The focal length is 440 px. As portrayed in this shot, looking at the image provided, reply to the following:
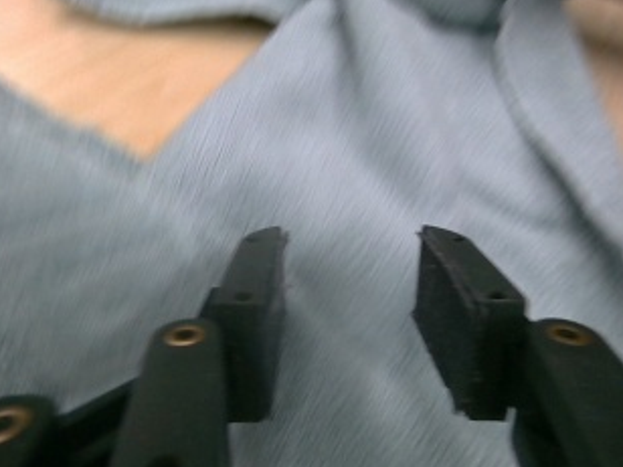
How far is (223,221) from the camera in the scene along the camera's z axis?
0.170 metres

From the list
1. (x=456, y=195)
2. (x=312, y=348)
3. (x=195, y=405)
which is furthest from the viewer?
(x=456, y=195)

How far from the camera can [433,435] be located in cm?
12.9

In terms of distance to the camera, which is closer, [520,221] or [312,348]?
[312,348]

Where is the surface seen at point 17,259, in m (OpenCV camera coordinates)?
(-0.099, 0.009, 0.147)

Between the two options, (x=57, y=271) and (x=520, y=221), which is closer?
(x=57, y=271)

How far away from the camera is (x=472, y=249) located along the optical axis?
0.094 meters

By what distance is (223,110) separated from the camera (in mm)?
191

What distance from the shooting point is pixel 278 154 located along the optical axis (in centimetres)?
18.6

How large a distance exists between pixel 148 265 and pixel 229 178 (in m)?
0.048

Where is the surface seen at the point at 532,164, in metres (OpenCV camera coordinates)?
(0.109, -0.034, 0.215)

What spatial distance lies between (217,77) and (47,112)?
3.09 inches

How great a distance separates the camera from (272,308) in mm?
84

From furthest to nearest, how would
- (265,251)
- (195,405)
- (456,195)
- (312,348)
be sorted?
(456,195), (312,348), (265,251), (195,405)

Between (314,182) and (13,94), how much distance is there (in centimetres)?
13.6

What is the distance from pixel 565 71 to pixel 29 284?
0.279 metres

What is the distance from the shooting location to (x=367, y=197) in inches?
7.13

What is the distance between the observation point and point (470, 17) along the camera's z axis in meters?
0.249

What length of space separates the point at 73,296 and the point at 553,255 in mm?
191

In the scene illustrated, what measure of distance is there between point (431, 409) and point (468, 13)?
217 millimetres

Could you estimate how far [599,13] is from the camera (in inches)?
13.44

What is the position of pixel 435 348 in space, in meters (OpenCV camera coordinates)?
(0.026, 0.025, 0.093)
